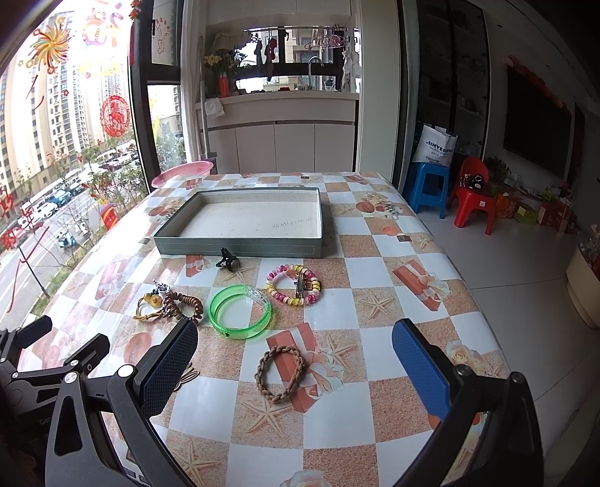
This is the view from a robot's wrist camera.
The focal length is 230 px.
Operator: camera to the table at x=394, y=299 distance pls
1: 11.0 in
2: 5.4 in
Robot: 1
Operator: Along the viewing direction, how far away is the empty grey tray at x=240, y=245?
1: 13.7 in
2: 6.6 in
Robot: 1
Operator: What's the distance to pixel x=150, y=171 from the camera position?
1: 85.3 in
2: 46.3 in
Robot: 2
Operator: How far is pixel x=188, y=114 located from the empty grey tray at x=240, y=245?
1: 62.8 in
2: 172.4 in
3: 104.1 in
4: 285.5 in
Robot: 1
Operator: Find the distance between pixel x=456, y=161 and the camera.
1: 40.2 in
2: 58.6 in
Robot: 2
Operator: I wonder if pixel x=412, y=196 is further away from the camera than pixel x=248, y=271.
1: Yes
2: No
Robot: 1
Operator: Quick one: depth of pixel x=282, y=313?
1: 5.5 in
2: 10.7 in
3: 21.0 in
Robot: 2
